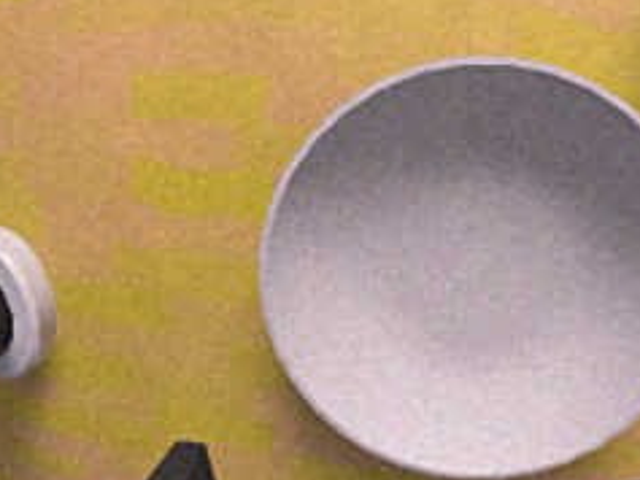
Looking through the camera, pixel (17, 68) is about 10.2 in away.
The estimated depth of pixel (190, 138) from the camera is 9.7 in.
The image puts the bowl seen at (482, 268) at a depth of 8.9 in.
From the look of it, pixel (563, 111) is 7.3 in from the camera.
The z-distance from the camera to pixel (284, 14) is 8.7 in.
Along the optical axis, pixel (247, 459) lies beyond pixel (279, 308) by 2.7 in.
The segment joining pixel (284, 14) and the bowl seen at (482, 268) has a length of 5.5 in.
